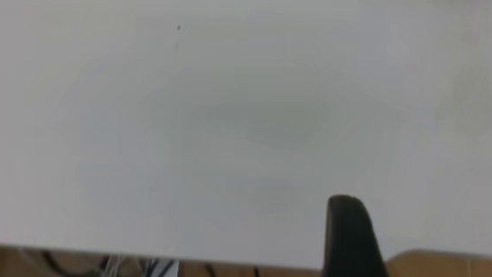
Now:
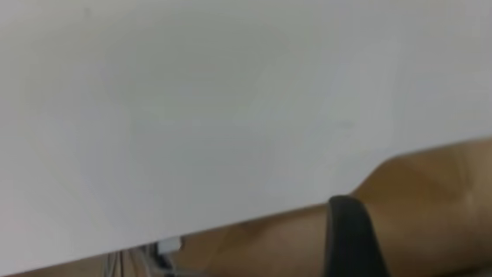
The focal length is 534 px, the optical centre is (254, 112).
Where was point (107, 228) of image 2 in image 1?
[130, 233]
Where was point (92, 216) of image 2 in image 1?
[120, 218]
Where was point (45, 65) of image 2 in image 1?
[125, 77]
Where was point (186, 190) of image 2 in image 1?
[212, 220]
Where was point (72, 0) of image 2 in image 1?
[165, 31]
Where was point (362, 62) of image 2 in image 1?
[405, 153]
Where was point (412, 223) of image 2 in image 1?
out of view
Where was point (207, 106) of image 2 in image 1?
[253, 151]
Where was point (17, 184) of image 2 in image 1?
[65, 171]
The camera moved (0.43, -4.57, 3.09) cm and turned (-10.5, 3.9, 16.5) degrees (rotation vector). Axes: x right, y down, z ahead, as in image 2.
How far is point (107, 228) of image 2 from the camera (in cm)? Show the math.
Same point in image 1: (130, 233)
Lens distortion: small
With the camera's turn undone = (130, 233) rotated by (10.5, -3.9, -16.5) degrees = (121, 170)
Disparity in y = 170 - 228 = -58 px
Pixels from centre = 170 - 112 = 58 px
Depth = (focal length × move down - pixels from centre × move ahead) / disparity = (534 × (-4.57) - 58 × 3.09) / (-58) = (-2440.38 - 179.22) / (-58) = -2619.6 / (-58) = 45.2 cm
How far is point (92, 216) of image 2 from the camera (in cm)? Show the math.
Same point in image 1: (120, 218)
Lens distortion: small
With the camera's turn undone = (120, 218) rotated by (10.5, -3.9, -16.5) degrees = (107, 159)
Disparity in y = 159 - 216 = -57 px
Pixels from centre = 159 - 112 = 47 px
Depth = (focal length × move down - pixels from centre × move ahead) / disparity = (534 × (-4.57) - 47 × 3.09) / (-57) = (-2440.38 - 145.23) / (-57) = -2585.61 / (-57) = 45.4 cm
